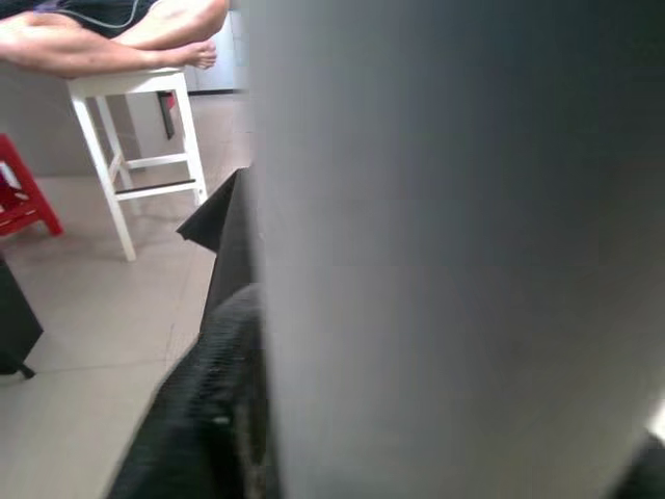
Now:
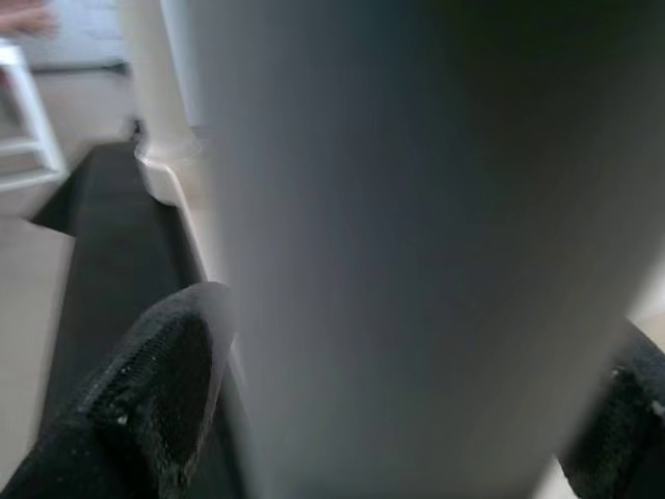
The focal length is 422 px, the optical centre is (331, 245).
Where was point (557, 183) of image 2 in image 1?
out of view
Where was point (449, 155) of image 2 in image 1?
out of view
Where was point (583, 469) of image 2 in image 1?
on the gripper
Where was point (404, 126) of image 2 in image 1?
out of view
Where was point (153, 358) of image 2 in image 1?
on the gripper
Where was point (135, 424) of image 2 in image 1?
on the gripper
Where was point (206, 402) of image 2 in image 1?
on the gripper
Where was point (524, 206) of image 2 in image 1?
out of view
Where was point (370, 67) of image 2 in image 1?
out of view
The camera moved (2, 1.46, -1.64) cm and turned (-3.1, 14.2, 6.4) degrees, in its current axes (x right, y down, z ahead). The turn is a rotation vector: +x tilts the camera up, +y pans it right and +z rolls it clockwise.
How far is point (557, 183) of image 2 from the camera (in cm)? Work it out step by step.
Same point in image 1: out of view, so can't triangulate
Depth ≈ 5.7 cm
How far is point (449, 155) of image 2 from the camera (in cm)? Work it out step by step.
Same point in image 1: out of view, so can't triangulate
Depth ≈ 6.4 cm
